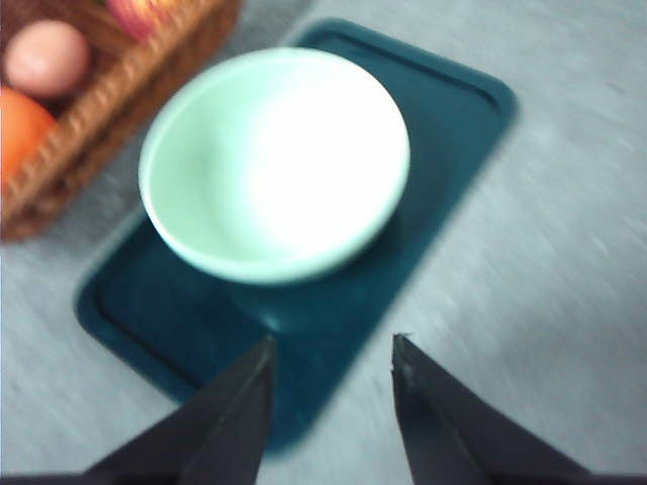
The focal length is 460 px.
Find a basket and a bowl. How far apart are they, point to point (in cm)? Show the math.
Basket: pixel (133, 76), depth ≈ 26.9 cm
Bowl: pixel (275, 159), depth ≈ 27.7 cm
Difference in the image plane ≈ 9.4 cm
Depth difference = 27.7 - 26.9 = 0.8 cm
Straight-line distance = √(difference in the image plane² + depth difference²) = √(9.4² + 0.8²) = 9.4 cm
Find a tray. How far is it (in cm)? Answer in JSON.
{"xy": [178, 322], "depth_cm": 26.0}
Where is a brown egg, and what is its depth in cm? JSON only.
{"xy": [48, 55], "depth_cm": 30.3}
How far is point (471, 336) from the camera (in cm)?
24.1
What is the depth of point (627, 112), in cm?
28.2
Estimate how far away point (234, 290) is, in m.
0.264
